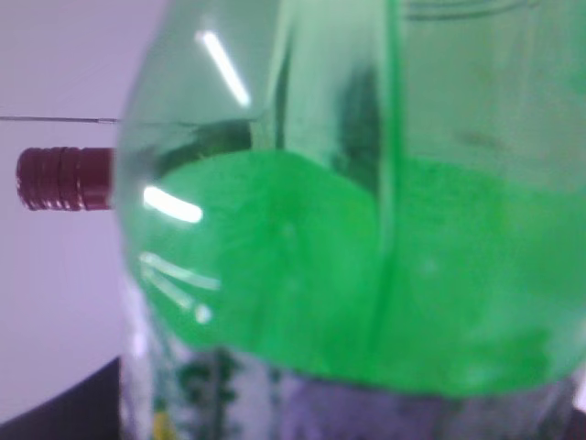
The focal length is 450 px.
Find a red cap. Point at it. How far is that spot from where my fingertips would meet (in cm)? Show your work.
Where the fingertips would meet: pixel (304, 328), depth ≈ 12.0 cm
Red cap: pixel (63, 179), depth ≈ 20.2 cm
Ahead = object depth - fingertip depth = 20.2 - 12.0 = 8.2 cm
Right of the fingertips ≈ -10.6 cm
Down from the fingertips ≈ -4.5 cm
Total distance = √(ahead² + right² + down²) = √(8.2² + (-10.6)² + (-4.5)²) = 14.1 cm
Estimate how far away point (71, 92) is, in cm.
39.5
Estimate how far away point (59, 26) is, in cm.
38.0
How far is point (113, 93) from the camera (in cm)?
40.0
